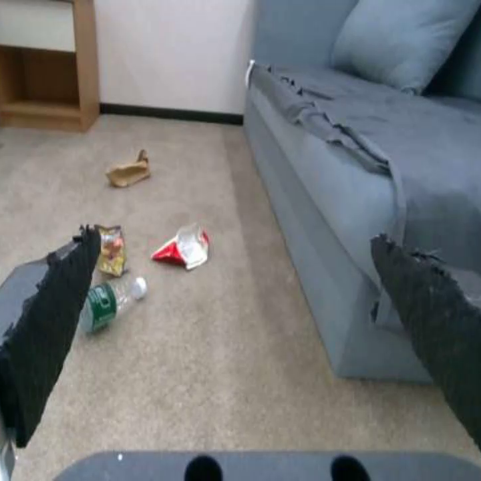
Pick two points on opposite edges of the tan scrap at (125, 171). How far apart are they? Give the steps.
Physical size ~ 16.1 cm
Endpoints: (108, 180), (148, 161)
Size in pixels = sqrt((148 - 108)**2 + (180 - 161)**2) = 44 px
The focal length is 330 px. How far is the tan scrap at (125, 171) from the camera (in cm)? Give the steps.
Distance from the camera = focal length * physical size / size in pixels = 330 * 16.1 / 44 = 120.8 cm
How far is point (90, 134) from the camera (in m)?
1.555
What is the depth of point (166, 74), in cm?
179.7
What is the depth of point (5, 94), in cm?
152.6
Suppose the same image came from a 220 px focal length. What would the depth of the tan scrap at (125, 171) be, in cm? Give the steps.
Distance from the camera = focal length * physical size / size in pixels = 220 * 16.1 / 44 = 80.5 cm
